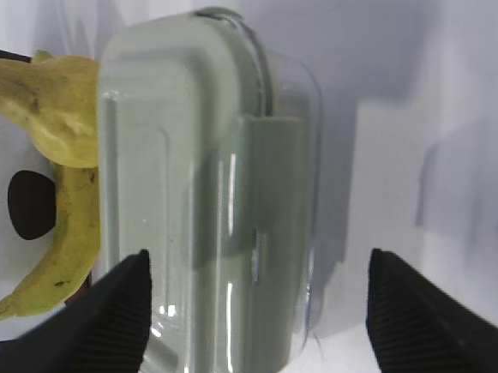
From the wrist cam's viewpoint, getting the tool on the lunch box at (208,215) means going up.
Your fingertips get to the pear at (57,103) if you move the hand 11.2 cm left, 1.8 cm up and 14.8 cm forward.
Moving straight along its axis, the tool tip reaches the level of the lunch box at (208,215) after 1.7 cm.
Aligning the TCP with the lunch box at (208,215) requires a shift to the left.
